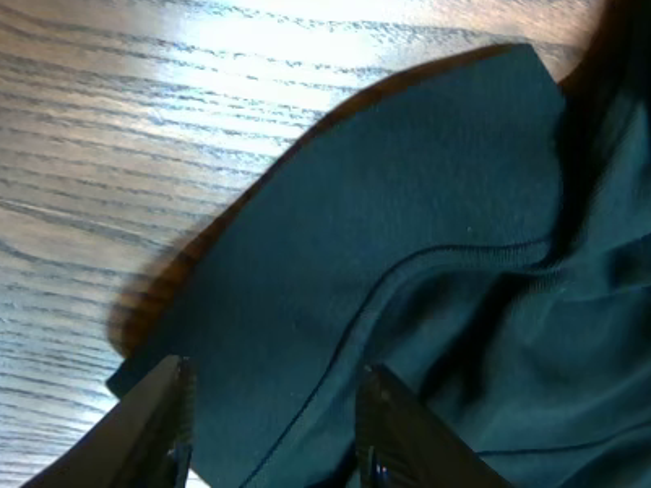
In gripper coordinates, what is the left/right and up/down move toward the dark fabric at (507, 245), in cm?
right 7.8 / down 2.0
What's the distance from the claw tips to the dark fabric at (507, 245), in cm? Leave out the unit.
11.4
